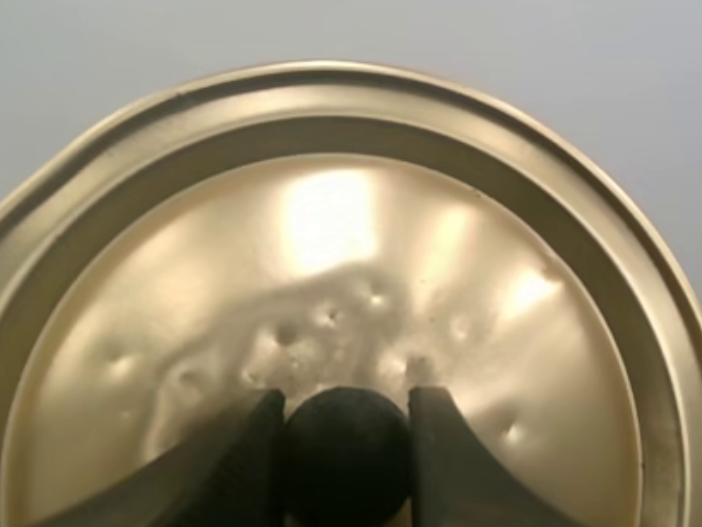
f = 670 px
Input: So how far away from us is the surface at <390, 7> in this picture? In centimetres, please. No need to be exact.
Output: 41 centimetres or so.
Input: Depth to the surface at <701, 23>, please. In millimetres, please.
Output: About 398 millimetres.
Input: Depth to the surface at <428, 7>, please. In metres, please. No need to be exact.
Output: 0.40 metres.
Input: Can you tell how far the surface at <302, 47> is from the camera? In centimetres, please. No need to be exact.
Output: Approximately 41 centimetres.
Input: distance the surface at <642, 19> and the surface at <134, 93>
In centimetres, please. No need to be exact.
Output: ~32 centimetres
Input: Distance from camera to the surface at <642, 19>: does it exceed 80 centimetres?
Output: no
